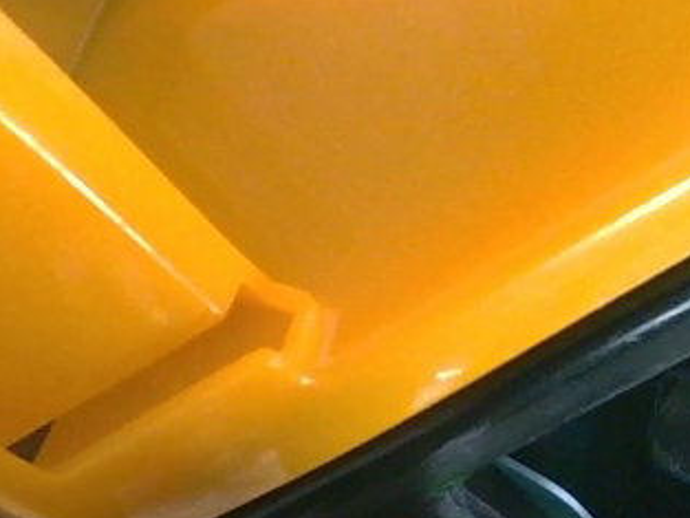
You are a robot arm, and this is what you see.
Q1. Of the two, the surface at column 635, row 199 and the surface at column 131, row 113, which is closest to the camera?
A1. the surface at column 635, row 199

Q2. Which is more close to camera, the surface at column 201, row 31 or the surface at column 166, row 393?
A2. the surface at column 166, row 393

Q3. Estimate how far from the lens the surface at column 543, row 289 is. No need to be exact. Write numbers in words.
A3. two inches

Q4. What distance separates the surface at column 131, row 113 from the surface at column 635, row 199? No need to be exact. Write numbers in words.
A4. two inches

